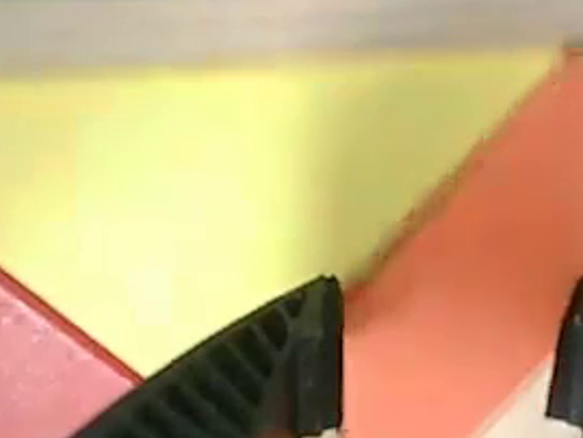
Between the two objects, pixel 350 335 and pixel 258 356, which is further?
pixel 350 335

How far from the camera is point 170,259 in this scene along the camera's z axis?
0.14 meters

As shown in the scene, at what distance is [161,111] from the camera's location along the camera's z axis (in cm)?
13.2

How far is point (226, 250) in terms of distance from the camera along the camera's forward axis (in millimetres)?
140

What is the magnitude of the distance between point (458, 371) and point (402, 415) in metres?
0.01

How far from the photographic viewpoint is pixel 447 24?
0.399 ft

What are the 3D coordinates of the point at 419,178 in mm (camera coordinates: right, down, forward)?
(17, -5, 131)

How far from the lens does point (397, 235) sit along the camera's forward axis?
135mm

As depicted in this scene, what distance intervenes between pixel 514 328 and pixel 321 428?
1.34 inches

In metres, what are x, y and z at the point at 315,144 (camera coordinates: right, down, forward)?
(0.003, -0.010, 0.131)

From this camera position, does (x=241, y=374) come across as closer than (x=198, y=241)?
Yes

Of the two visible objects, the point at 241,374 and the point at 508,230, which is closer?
the point at 241,374

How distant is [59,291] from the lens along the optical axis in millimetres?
146

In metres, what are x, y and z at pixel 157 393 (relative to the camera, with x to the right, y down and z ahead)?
(-0.013, 0.017, 0.102)

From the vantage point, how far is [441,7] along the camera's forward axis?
12.1 cm

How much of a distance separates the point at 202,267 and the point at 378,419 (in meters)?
0.04

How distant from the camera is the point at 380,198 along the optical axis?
133 mm

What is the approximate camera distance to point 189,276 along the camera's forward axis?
0.14 m

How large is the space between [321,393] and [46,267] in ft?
0.16
